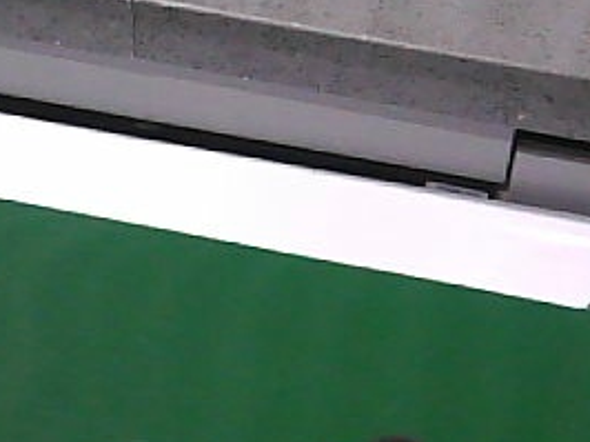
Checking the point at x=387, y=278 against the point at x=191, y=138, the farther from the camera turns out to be the point at x=191, y=138.
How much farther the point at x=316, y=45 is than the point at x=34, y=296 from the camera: 0.166 m.
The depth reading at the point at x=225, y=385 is 0.369 m.
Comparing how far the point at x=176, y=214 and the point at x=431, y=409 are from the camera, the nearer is the point at x=431, y=409.
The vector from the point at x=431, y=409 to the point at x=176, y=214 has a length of 0.236 m.
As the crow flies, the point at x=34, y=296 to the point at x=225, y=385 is 0.084 m.
